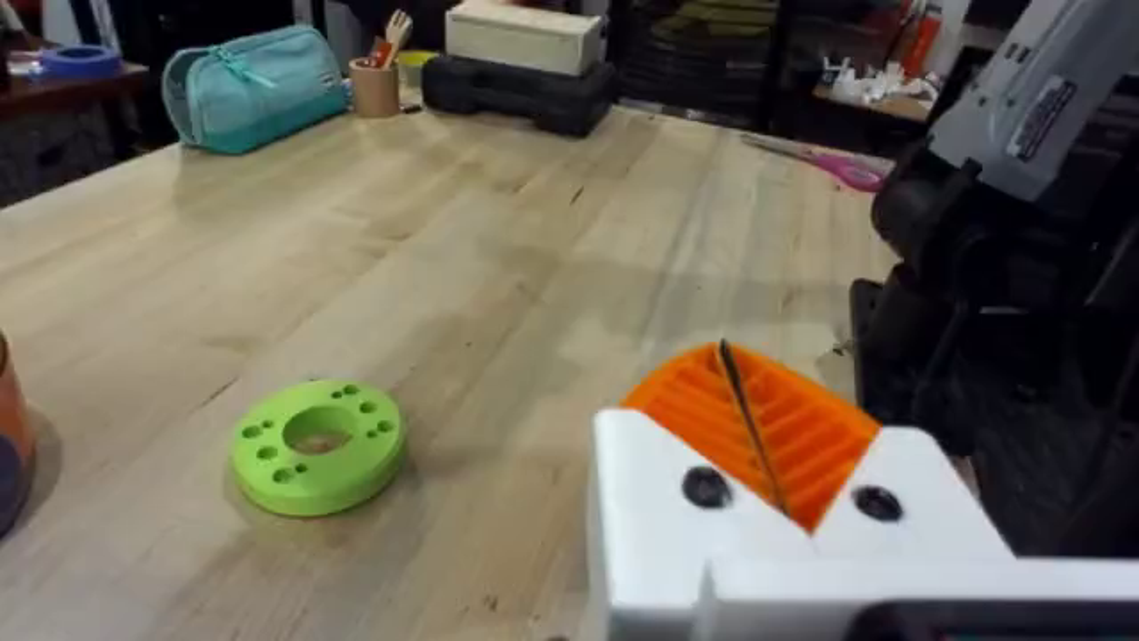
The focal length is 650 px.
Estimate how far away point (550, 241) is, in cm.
59.1
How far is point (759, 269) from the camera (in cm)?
58.5
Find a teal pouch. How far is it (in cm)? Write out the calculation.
Pixel: (250, 81)
Edge pixels: (244, 37), (277, 137)
Apparent size = √((277 - 244)² + (137 - 37)²) = 105 px
Real size ≈ 10.8 cm
Distance = focal length × real size / apparent size = 650 × 10.8 / 105 = 66.9 cm
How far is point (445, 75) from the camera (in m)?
0.833
